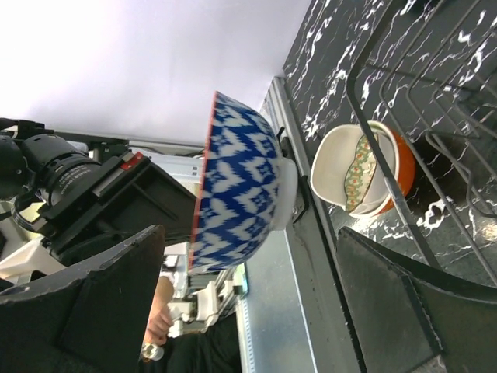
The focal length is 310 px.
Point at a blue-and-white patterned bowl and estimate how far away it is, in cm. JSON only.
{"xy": [237, 201], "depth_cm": 14.9}
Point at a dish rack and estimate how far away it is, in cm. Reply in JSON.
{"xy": [444, 88], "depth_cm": 33.1}
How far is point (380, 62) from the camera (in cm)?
42.9
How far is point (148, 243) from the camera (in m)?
0.124
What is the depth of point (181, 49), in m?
0.716
